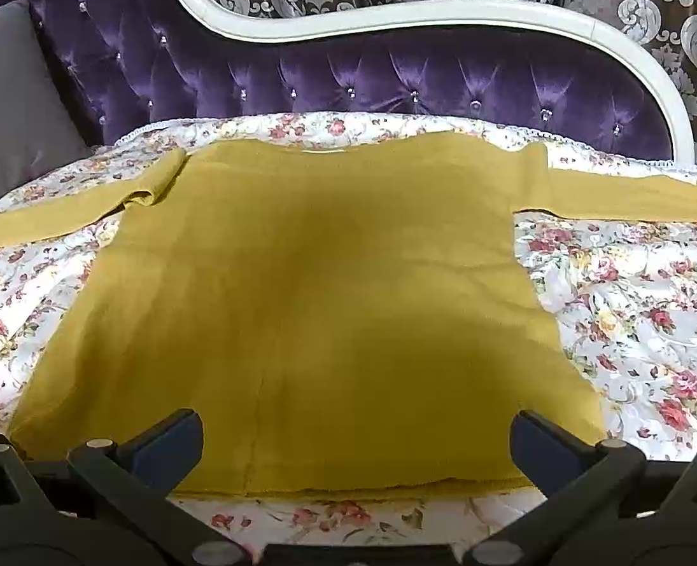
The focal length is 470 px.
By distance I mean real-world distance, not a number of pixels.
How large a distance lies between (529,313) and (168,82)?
28.59 inches

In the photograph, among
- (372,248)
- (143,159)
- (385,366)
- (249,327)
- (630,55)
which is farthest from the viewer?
(143,159)

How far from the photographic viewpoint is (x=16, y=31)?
572mm

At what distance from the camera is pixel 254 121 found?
65.2 cm

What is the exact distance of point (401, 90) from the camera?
62.2cm

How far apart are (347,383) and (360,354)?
0.024 metres

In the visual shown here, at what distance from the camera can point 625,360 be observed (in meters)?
0.282

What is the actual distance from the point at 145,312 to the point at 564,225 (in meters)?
0.385

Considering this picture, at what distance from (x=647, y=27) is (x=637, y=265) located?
0.390 m

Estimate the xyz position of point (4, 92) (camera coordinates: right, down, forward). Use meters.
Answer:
(-0.548, -0.312, 0.563)

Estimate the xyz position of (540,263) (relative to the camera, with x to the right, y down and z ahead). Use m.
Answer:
(0.162, -0.018, 0.378)

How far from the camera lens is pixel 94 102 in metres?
0.753

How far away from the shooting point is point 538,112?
22.21 inches

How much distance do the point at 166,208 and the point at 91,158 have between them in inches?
12.27

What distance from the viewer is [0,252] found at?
474 millimetres

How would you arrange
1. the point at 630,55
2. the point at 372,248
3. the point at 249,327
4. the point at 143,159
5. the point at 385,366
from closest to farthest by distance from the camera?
the point at 385,366
the point at 249,327
the point at 372,248
the point at 630,55
the point at 143,159

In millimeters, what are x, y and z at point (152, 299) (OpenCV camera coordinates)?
(-156, 12, 355)

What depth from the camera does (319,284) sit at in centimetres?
35.3

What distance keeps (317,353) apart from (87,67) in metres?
0.774

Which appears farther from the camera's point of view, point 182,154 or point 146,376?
point 182,154

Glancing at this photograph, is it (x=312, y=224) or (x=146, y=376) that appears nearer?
(x=146, y=376)

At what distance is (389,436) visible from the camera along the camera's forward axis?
0.231m

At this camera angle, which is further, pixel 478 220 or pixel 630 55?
pixel 630 55
